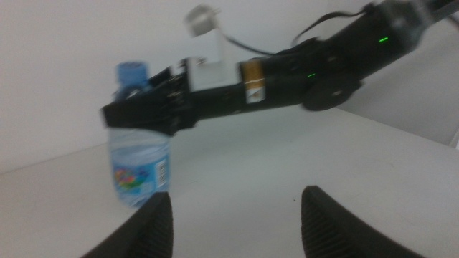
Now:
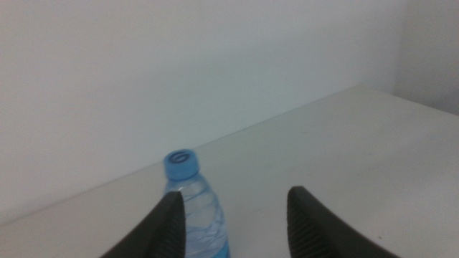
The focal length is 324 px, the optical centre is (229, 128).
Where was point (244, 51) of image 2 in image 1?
[184, 48]
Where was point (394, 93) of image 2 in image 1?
hidden
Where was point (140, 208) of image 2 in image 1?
[76, 183]
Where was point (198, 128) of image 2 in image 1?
hidden
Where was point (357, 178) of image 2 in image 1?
[276, 160]
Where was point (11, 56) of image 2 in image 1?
out of view
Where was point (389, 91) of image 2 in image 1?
hidden
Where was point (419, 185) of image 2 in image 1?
[324, 165]
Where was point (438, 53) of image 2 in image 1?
hidden
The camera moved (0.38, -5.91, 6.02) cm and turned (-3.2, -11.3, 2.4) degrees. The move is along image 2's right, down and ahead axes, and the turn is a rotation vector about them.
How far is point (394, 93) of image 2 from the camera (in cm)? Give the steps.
Same point in image 1: hidden, so can't triangulate
Estimated depth ≈ 91.7 cm
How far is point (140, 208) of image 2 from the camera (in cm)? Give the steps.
Same point in image 1: (76, 183)
Lens distortion: small
With the camera's turn undone = (76, 183) rotated by (3.2, 11.3, -2.4) degrees = (151, 166)
Shift in y = 166 - 208 = -42 px
Pixels from centre = 166 - 128 = 38 px
Depth = (focal length · move down - pixels from centre · move ahead) / shift = (324 · (-5.91) - 38 · 6.02) / (-42) = (-1914.84 - 228.76) / (-42) = -2143.6 / (-42) = 51.0 cm
